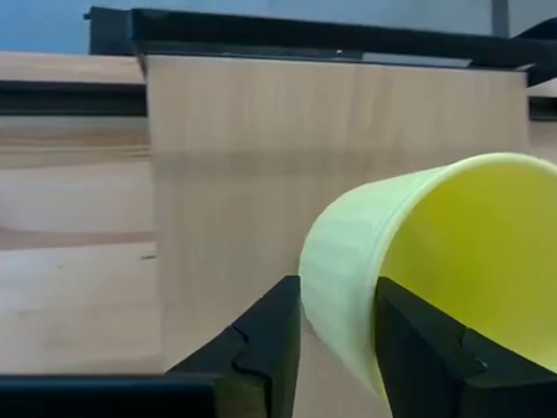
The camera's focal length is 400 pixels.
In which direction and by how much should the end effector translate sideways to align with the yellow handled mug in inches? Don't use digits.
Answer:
two inches to the right
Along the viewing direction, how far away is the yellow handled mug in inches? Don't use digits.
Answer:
six inches
